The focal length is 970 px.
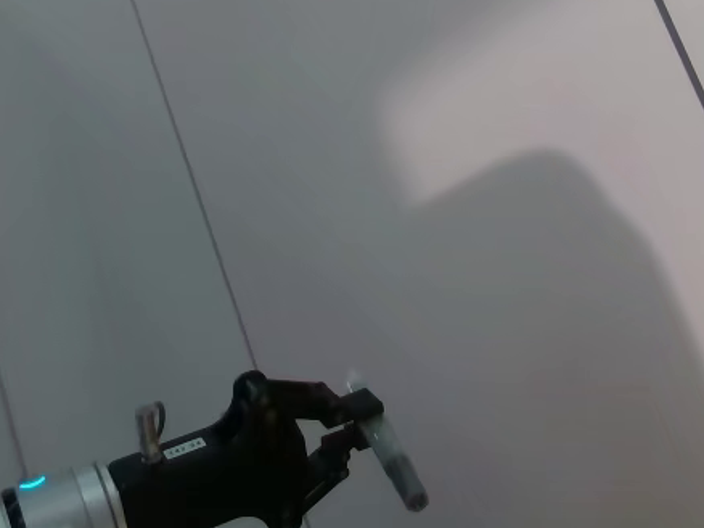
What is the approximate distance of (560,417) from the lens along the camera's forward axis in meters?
0.602

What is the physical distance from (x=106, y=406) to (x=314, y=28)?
43.2cm

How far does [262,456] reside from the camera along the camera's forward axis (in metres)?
0.507

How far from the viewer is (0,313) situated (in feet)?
3.465

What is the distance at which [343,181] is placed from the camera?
2.313ft

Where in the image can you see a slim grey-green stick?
[389,461]

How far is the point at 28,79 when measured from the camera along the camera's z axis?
3.212 feet

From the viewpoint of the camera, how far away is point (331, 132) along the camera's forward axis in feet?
2.326

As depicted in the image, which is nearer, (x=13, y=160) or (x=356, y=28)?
(x=356, y=28)

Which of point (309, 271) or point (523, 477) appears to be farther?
point (309, 271)

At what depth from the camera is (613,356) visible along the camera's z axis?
0.575 m

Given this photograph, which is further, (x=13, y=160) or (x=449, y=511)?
(x=13, y=160)

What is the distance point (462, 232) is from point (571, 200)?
8.2 centimetres

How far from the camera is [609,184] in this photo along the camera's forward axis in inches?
22.33

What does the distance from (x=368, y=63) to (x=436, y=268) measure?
6.01 inches

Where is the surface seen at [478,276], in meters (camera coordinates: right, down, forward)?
(0.082, 0.008, 0.632)

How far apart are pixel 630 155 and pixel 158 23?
0.452m

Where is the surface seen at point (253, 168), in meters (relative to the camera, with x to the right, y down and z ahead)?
(-0.078, -0.076, 0.769)
